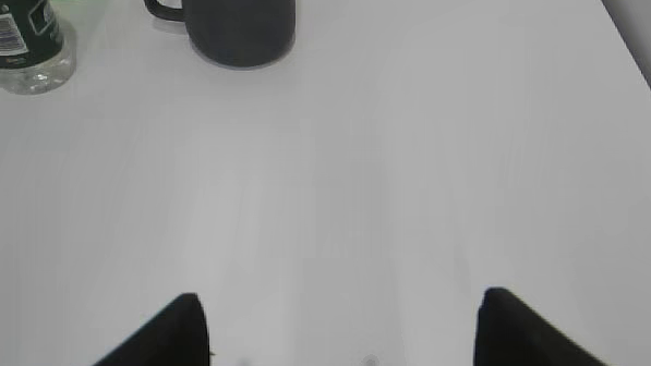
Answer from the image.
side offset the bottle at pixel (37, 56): 21.0 centimetres left
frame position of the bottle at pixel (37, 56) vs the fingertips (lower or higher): higher
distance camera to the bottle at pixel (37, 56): 37.7 centimetres
